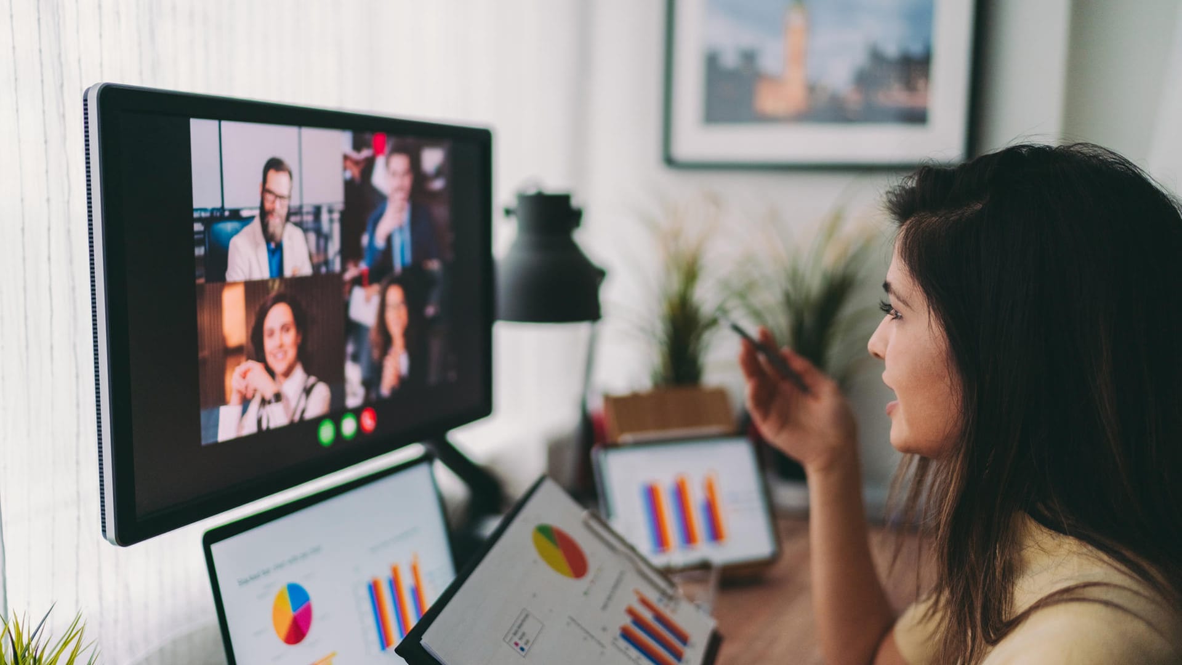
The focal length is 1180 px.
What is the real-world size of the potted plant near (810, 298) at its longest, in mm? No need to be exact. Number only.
432
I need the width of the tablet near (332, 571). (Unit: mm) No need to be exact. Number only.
226
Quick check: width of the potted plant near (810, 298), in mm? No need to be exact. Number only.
232
